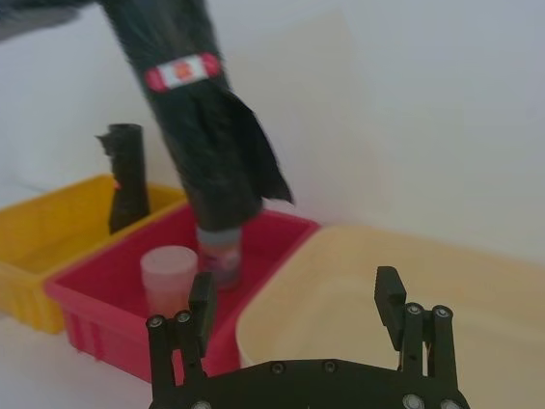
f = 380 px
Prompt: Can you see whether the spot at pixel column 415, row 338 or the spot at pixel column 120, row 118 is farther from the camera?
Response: The spot at pixel column 120, row 118

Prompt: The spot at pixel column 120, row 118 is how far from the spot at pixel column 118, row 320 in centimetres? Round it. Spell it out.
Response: Thirty-five centimetres

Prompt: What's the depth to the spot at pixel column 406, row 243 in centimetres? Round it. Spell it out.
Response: Forty-one centimetres

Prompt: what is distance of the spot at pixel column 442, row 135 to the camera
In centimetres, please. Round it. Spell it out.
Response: Thirty-seven centimetres

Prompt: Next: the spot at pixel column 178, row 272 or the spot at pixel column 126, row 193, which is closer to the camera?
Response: The spot at pixel column 178, row 272

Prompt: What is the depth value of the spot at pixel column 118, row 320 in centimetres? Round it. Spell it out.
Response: Twenty-nine centimetres

